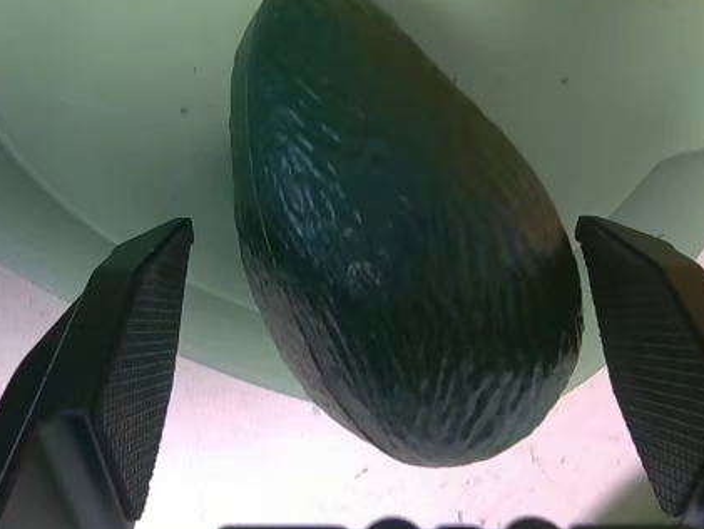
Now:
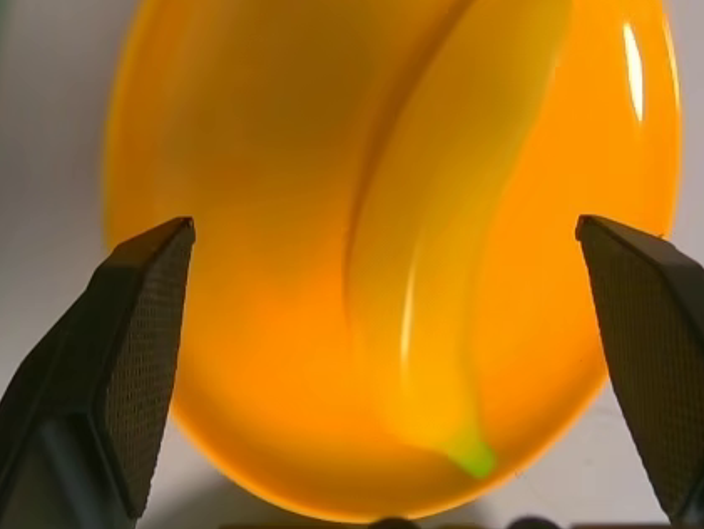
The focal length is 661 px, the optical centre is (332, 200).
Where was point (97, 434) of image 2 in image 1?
on the gripper
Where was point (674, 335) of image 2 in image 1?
on the gripper
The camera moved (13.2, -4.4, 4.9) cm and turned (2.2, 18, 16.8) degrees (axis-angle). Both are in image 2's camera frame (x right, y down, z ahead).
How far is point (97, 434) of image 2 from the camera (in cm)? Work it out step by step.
In image 1: it moves with the camera, so can't triangulate
Depth by eye: about 8.0 cm
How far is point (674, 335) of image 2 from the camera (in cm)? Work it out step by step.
In image 1: it moves with the camera, so can't triangulate
Depth by eye: about 9.2 cm
